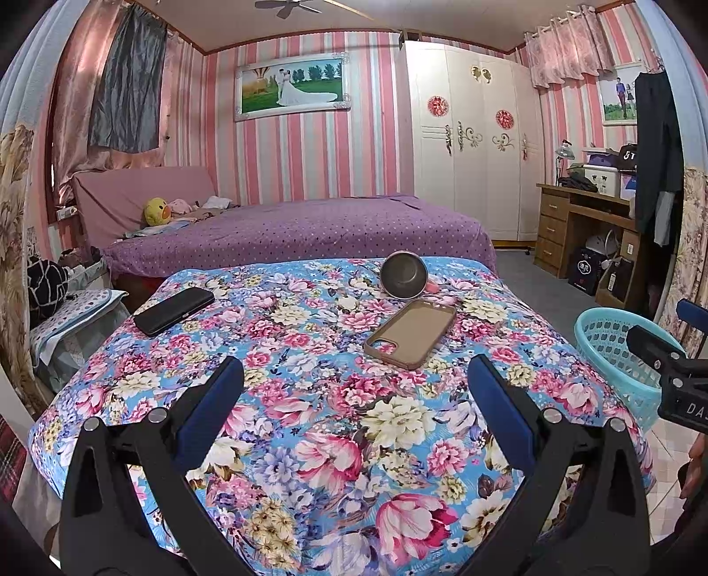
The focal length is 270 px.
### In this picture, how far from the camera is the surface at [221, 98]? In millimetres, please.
The camera is 2424 millimetres from the surface at [221, 98].

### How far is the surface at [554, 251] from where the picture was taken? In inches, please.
The depth is 71.7 inches.

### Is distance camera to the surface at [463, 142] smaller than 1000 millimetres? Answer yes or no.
no

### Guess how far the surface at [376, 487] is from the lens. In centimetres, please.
It's about 15.8 centimetres away.

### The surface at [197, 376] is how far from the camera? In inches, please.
Somewhere near 10.5 inches.

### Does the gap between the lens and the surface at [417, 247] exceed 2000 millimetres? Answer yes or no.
no

